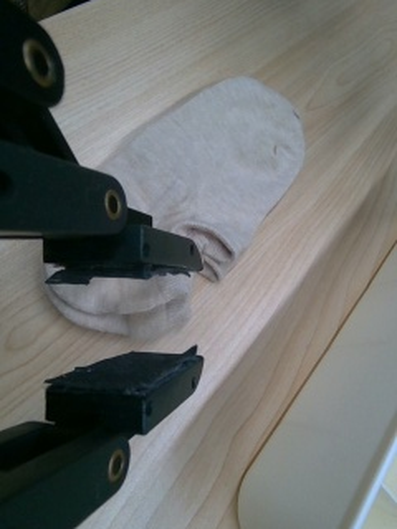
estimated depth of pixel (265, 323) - 20.9 cm.
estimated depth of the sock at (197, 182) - 21.1 cm.
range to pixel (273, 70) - 26.1 cm.
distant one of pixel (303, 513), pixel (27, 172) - Pixel (303, 513).
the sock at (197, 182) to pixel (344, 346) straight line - 12.9 cm.
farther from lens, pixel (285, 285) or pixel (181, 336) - Pixel (285, 285).
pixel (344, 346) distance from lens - 20.9 cm.
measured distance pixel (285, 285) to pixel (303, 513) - 12.2 cm.
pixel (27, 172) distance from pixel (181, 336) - 14.4 cm.
